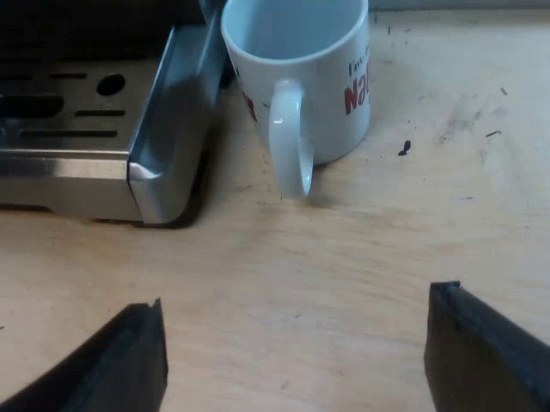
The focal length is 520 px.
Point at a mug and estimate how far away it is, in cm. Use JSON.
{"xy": [296, 77], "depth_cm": 28.1}
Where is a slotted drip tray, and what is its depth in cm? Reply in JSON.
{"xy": [77, 163], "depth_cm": 31.1}
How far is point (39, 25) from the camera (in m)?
0.39
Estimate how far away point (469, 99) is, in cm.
35.6
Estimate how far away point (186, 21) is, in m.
0.36
